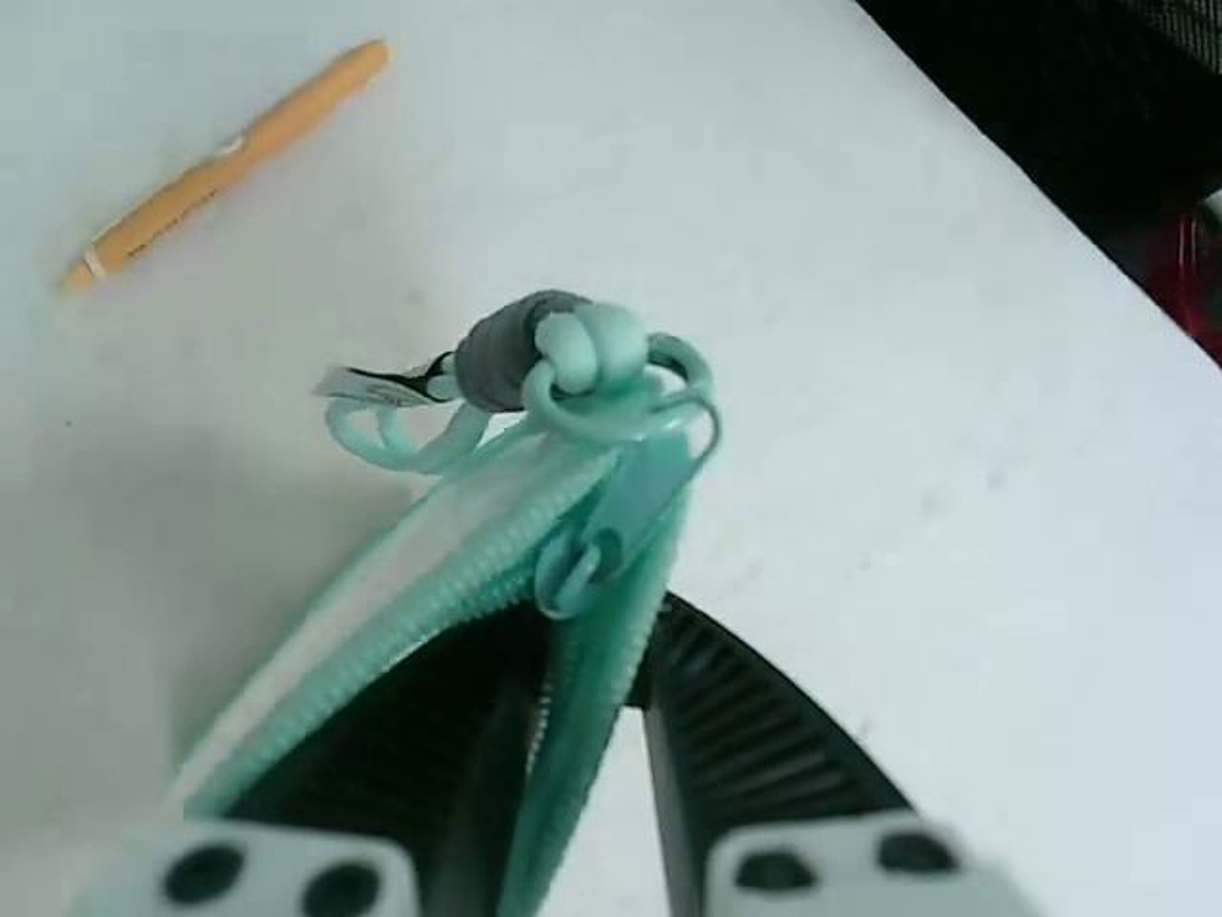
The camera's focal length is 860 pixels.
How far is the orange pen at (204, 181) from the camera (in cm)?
29.2
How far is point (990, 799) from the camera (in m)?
0.34
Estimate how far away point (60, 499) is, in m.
0.27
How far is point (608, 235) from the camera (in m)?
0.33
